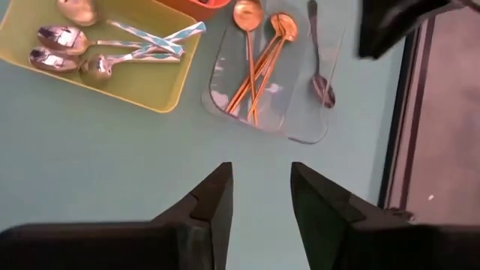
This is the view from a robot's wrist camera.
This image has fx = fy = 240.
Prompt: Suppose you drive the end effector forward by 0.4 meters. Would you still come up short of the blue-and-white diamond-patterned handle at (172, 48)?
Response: no

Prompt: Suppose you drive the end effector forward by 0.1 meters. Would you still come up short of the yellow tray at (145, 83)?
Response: yes

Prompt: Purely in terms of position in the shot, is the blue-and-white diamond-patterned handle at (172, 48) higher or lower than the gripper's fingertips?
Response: higher

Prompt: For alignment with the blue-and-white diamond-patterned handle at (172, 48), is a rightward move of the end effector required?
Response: no

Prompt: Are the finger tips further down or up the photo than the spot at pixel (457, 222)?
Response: up

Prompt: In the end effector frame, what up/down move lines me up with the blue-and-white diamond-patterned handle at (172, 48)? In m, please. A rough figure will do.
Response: up 0.05 meters

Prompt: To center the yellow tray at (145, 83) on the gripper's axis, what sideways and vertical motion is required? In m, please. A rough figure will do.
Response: left 0.14 meters, up 0.00 meters

